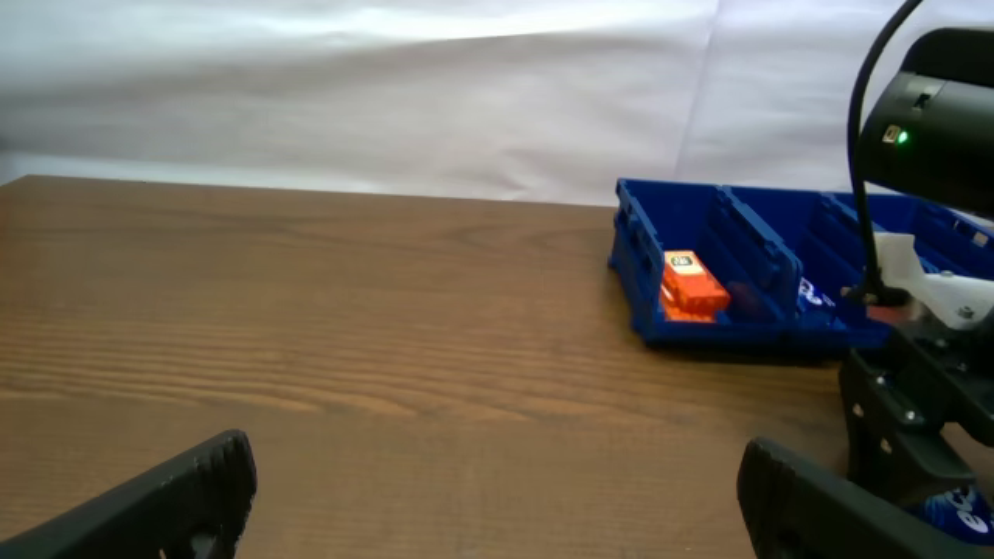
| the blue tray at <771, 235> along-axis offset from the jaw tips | 30.2 cm. |
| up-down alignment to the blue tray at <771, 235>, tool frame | Down 6.6 cm. |
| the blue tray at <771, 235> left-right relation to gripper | Right. |
